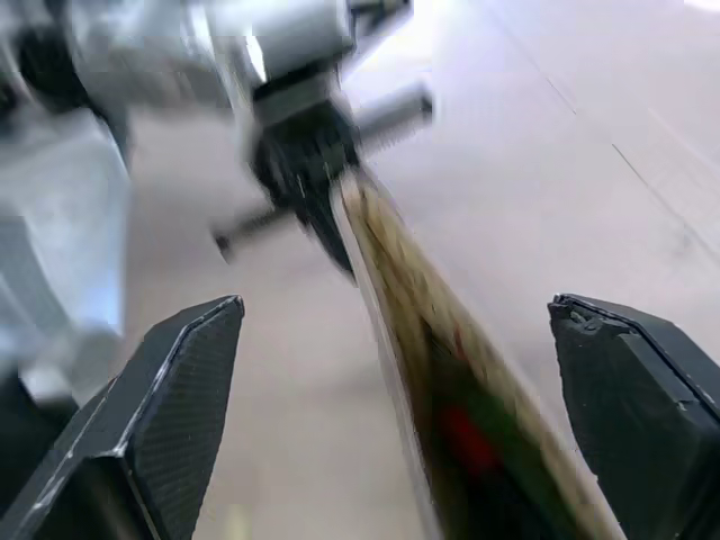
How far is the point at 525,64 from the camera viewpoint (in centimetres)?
44.1

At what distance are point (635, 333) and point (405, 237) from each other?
96mm

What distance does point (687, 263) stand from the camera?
0.295 meters

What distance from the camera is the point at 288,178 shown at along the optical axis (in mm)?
189

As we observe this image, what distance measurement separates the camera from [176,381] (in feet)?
0.222

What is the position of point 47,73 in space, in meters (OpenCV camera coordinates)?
(-0.190, -0.122, 0.272)

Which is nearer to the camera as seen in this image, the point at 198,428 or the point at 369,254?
the point at 198,428

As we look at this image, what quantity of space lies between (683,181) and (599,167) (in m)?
0.063

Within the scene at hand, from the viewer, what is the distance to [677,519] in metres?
0.062

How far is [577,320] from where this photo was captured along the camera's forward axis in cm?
9.0

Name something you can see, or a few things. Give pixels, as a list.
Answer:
- pouch (388, 280)
- markers (465, 435)

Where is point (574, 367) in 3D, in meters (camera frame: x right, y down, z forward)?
(0.045, 0.020, 0.090)

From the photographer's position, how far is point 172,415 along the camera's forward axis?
0.066 meters

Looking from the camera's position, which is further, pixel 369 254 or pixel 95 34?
pixel 95 34

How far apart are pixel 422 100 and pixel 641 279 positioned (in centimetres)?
19.8

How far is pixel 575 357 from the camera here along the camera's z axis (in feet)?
0.294

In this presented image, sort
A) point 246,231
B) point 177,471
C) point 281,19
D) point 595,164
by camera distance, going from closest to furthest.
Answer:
1. point 177,471
2. point 281,19
3. point 246,231
4. point 595,164

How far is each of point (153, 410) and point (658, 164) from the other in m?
0.413
